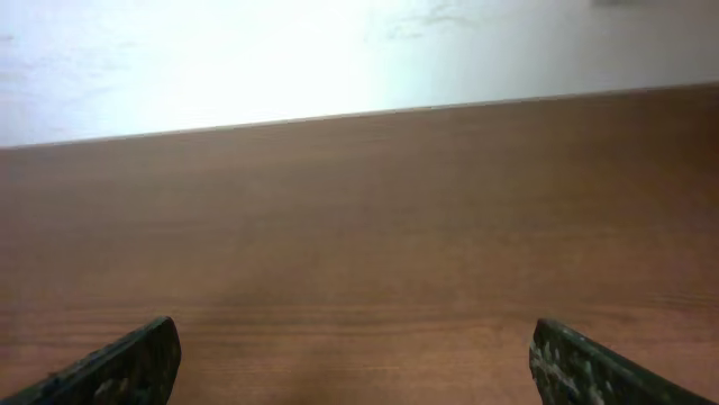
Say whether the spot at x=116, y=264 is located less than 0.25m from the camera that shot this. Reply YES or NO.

NO

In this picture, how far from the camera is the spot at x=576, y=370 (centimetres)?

7.6cm, roughly.

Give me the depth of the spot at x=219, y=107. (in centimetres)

Approximately 61.6cm.

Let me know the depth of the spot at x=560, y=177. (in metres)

Roughly 0.417m from the viewpoint.

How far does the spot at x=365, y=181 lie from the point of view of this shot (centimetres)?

Its depth is about 44.8cm.

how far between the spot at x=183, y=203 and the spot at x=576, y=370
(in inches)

Around 18.1in.

